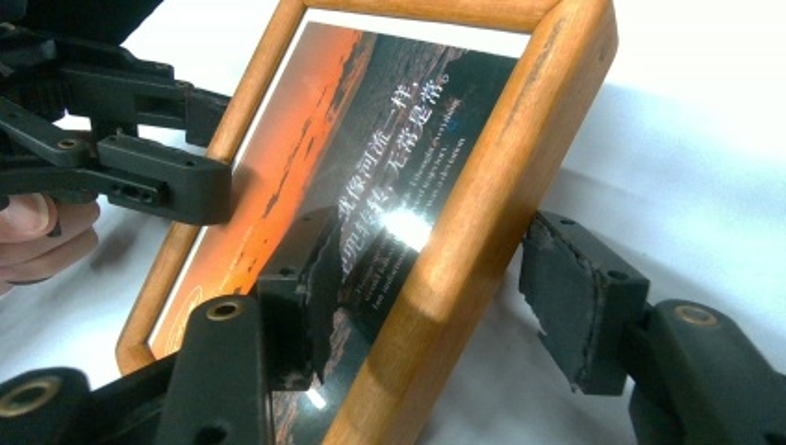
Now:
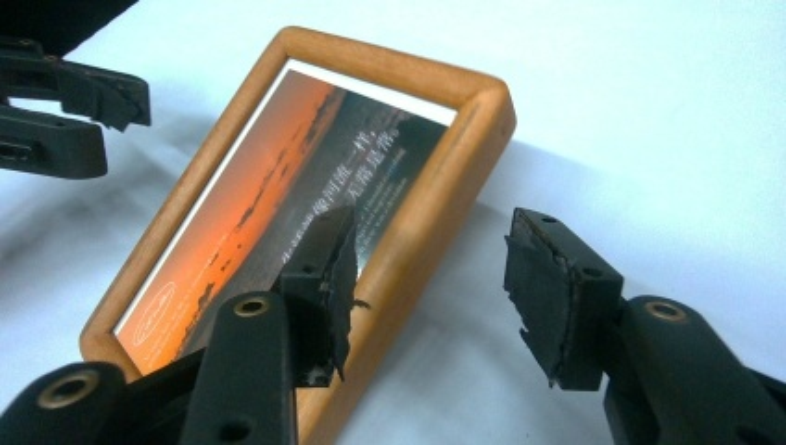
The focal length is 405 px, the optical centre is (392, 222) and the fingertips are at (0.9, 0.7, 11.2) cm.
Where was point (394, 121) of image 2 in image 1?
[442, 63]
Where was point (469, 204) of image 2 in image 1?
[557, 164]
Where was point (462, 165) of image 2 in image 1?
[545, 109]
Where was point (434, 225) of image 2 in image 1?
[509, 197]
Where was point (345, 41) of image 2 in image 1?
out of view
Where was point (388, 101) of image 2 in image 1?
[432, 37]
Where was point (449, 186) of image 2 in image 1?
[527, 140]
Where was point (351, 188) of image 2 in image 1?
[392, 158]
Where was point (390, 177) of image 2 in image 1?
[442, 138]
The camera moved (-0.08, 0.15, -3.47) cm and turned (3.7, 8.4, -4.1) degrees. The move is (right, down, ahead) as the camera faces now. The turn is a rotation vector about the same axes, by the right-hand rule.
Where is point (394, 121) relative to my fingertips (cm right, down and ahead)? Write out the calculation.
Same point in image 1: (442, 63)
Lens distortion: small
Without the rotation = (442, 63) rotated by (-3.7, -8.4, 4.1) degrees = (392, 96)
Parallax in y = 96 - 121 = -25 px
Pixels from centre = 96 - 222 = -126 px
Depth = (focal length * move down - pixels from centre * move ahead) / parallax = (405 * 0.15 - (-126) * (-3.47)) / (-25) = (60.75 - 437.22) / (-25) = -376.47 / (-25) = 15.1 cm
Right of the camera = (x - centre x) * depth / focal length = (394 - 392) * 15.1 / 405 = 0.1 cm
Down from the camera = (y - centre y) * depth / focal length = (121 - 222) * 15.1 / 405 = -3.8 cm
From the fingertips = (right, down, depth) - fingertips = (0.1, -3.8, 15.1) - (0.9, 0.7, 11.2) = (-0.8, -4.5, 3.9) cm
Would closing now pinch that exact spot? no
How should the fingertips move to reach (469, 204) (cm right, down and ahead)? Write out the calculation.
Same point in image 1: (557, 164)
Lens distortion: small
Without the rotation = (557, 164) rotated by (-3.7, -8.4, 4.1) degrees = (493, 202)
Parallax in x = 493 - 469 = 24 px
Pixels from centre = 493 - 392 = 101 px
Depth = (focal length * move right - pixels from centre * move ahead) / parallax = (405 * (-0.08) - 101 * (-3.47)) / 24 = (-32.4 - (-350.47)) / 24 = 318.07 / 24 = 13.3 cm
Right of the camera = (x - centre x) * depth / focal length = (469 - 392) * 13.3 / 405 = 2.5 cm
Down from the camera = (y - centre y) * depth / focal length = (204 - 222) * 13.3 / 405 = -0.6 cm
From the fingertips = (right, down, depth) - fingertips = (2.5, -0.6, 13.3) - (0.9, 0.7, 11.2) = (1.6, -1.3, 2.1) cm
Would closing now pinch that exact spot? no
